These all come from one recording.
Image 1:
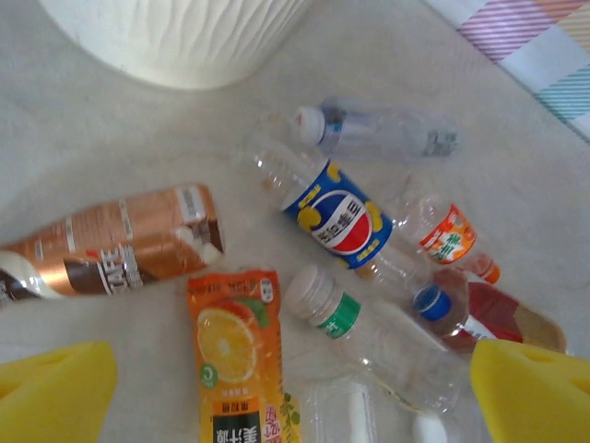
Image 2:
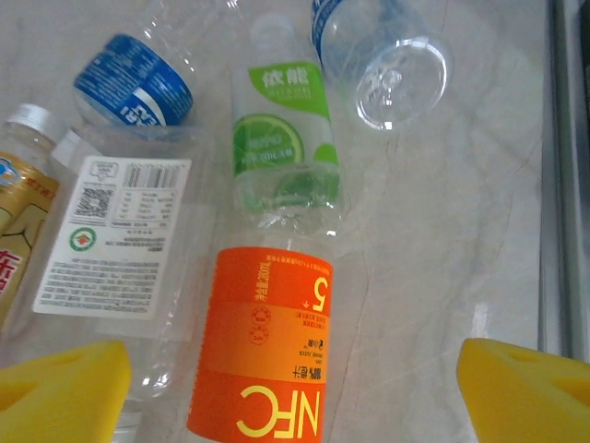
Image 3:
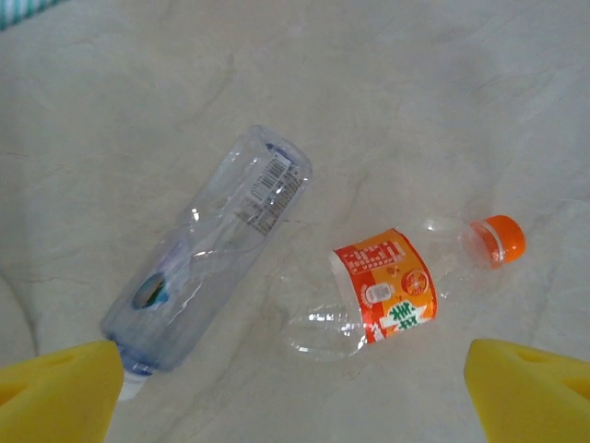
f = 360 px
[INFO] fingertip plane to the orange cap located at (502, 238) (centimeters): 11.9
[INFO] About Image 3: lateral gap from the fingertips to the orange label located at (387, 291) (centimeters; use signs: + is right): +5.1
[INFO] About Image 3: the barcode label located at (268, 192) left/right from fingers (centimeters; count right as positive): -1.3
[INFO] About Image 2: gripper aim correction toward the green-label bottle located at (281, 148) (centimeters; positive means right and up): -0.5, +2.5
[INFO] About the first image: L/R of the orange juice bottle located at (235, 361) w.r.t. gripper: left
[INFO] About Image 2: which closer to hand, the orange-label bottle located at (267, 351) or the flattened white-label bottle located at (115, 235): orange-label bottle
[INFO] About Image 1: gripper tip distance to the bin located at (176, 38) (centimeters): 22.7
